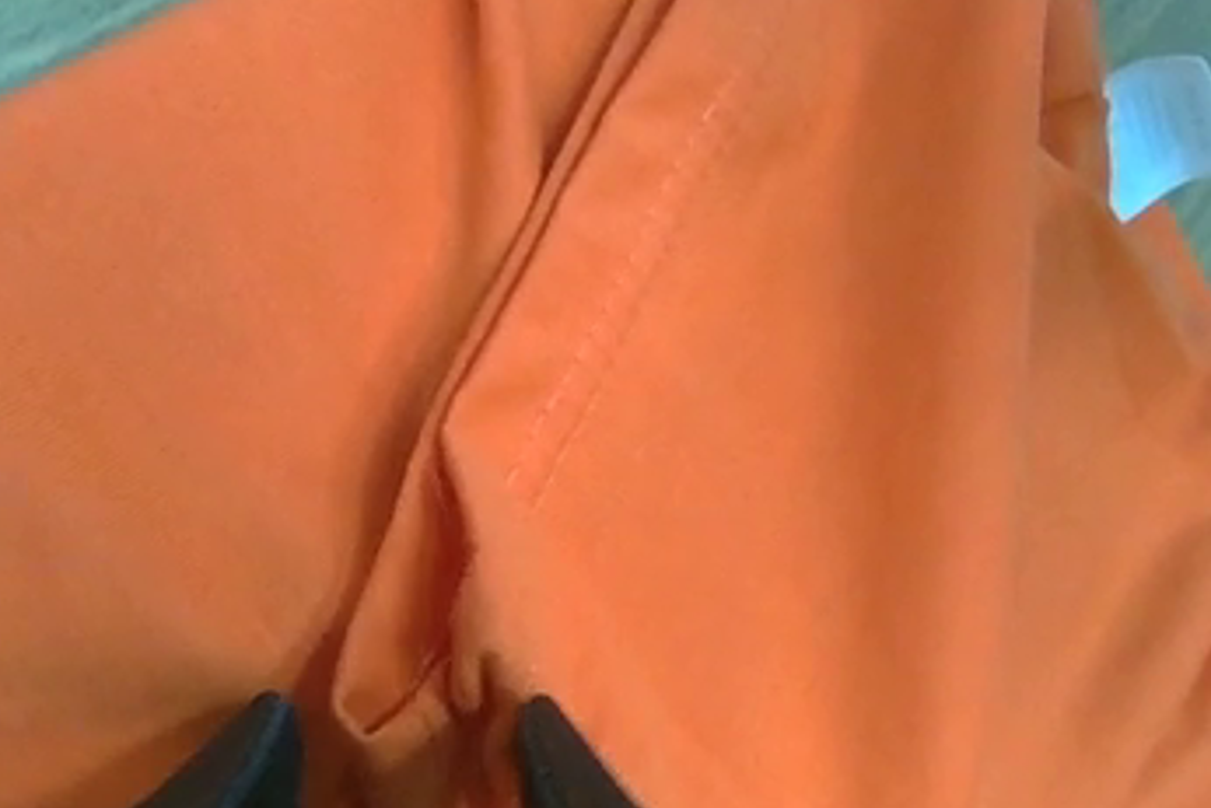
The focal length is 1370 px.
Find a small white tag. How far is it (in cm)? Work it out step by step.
Location: (1167, 106)
Edges: (1137, 61), (1178, 184)
Span in the image = √((1178 - 1137)² + (184 - 61)²) = 130 px
Physical span ≈ 2.3 cm
Depth = focal length · physical span / span in the image = 1370 · 2.3 / 130 = 24.2 cm
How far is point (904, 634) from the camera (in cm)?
19.3
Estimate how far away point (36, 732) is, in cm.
13.7
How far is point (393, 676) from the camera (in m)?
0.154
